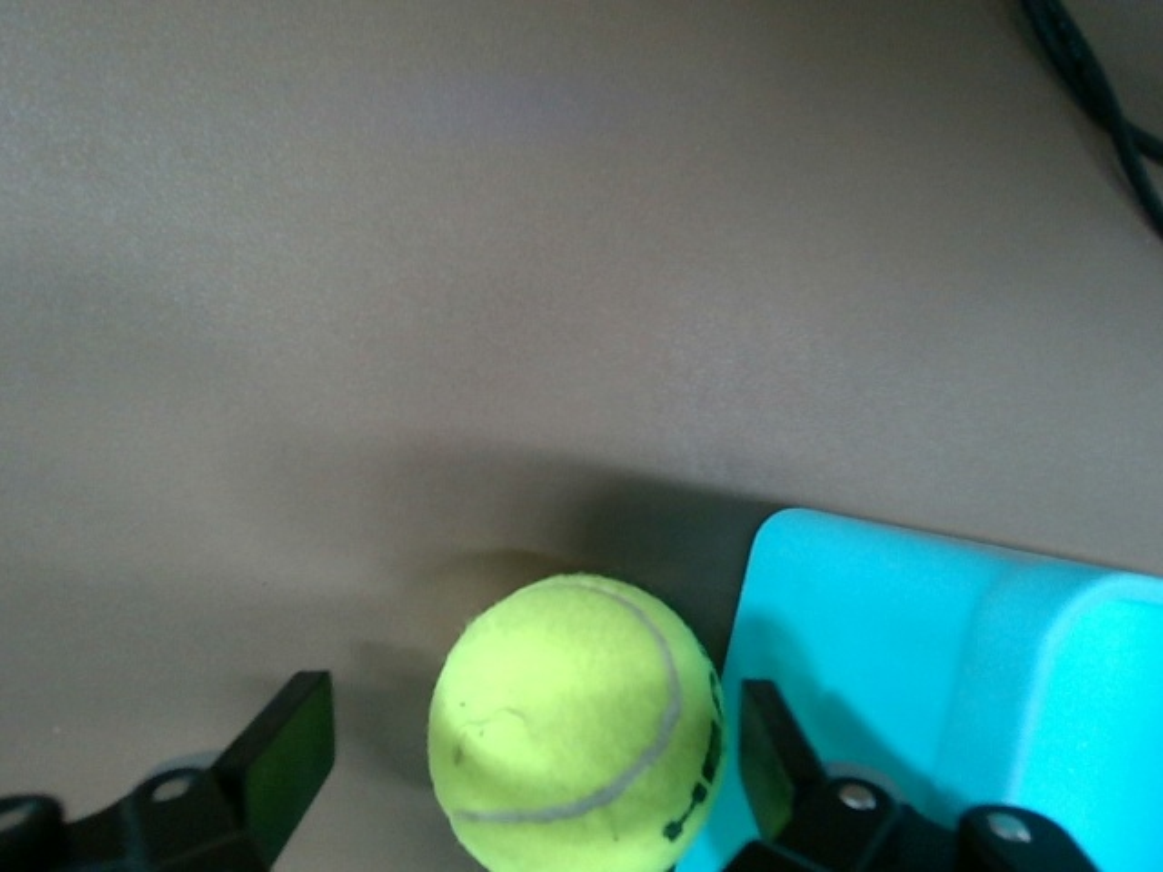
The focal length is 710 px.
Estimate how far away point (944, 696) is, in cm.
12.4
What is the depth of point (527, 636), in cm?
13.9
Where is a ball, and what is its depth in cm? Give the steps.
Location: (573, 727)
Opposite edges: (429, 723), (722, 723)
Size in pixels = 722 − 429 = 293 px
Physical size ≈ 5.9 cm
Depth = focal length × physical size / size in pixels = 710 × 5.9 / 293 = 14.3 cm
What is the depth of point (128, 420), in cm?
15.5
